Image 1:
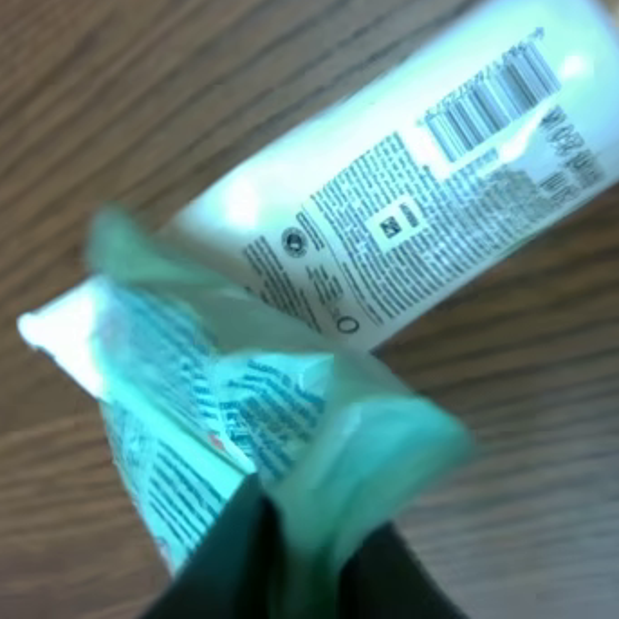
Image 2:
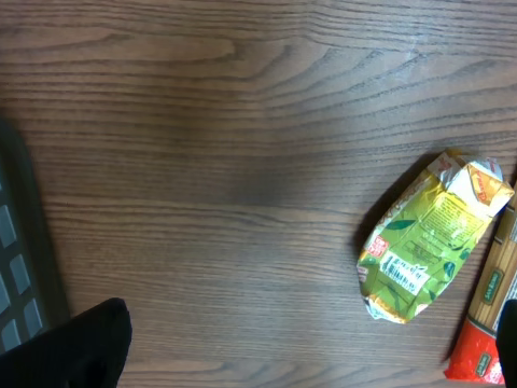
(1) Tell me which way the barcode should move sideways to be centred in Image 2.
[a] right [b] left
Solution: b
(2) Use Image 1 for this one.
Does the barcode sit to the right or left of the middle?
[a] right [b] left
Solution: a
